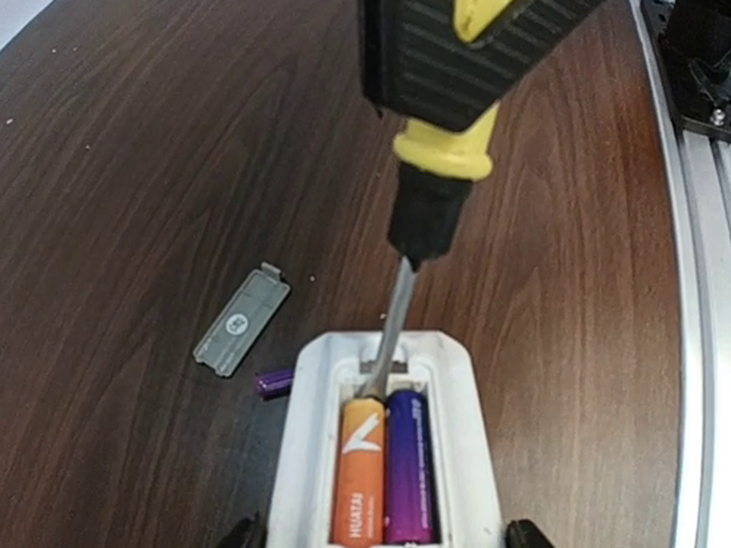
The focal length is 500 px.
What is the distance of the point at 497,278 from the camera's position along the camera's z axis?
0.246 m

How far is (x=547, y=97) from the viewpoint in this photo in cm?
31.6

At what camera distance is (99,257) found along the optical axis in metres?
0.273

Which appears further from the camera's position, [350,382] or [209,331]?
[209,331]

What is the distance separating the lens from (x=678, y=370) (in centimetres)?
21.0

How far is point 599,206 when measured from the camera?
10.42 inches

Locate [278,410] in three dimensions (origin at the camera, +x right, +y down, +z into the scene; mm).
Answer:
(-40, 62, 219)

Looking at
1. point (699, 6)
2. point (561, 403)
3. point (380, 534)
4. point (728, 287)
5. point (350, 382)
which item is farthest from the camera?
point (699, 6)

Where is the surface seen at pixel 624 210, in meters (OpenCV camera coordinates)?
(0.152, -0.038, 0.263)

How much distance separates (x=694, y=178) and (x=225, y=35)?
38.4 cm

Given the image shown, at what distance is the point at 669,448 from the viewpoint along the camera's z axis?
192 mm

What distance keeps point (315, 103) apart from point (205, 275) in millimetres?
145

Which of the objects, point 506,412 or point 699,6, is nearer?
point 506,412

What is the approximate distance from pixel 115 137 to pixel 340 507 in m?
0.337

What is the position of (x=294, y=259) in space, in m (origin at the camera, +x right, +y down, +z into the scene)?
(-0.037, -0.008, 0.260)

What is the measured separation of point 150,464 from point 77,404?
5.8cm

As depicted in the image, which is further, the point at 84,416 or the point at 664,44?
the point at 664,44

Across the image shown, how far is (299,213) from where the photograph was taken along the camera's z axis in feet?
0.906

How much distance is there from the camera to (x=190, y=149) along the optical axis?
31.4 centimetres

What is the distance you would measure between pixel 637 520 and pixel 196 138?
13.41 inches

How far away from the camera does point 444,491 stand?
0.091 meters

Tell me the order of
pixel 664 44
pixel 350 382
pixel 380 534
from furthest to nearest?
pixel 664 44, pixel 350 382, pixel 380 534

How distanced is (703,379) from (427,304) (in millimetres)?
149
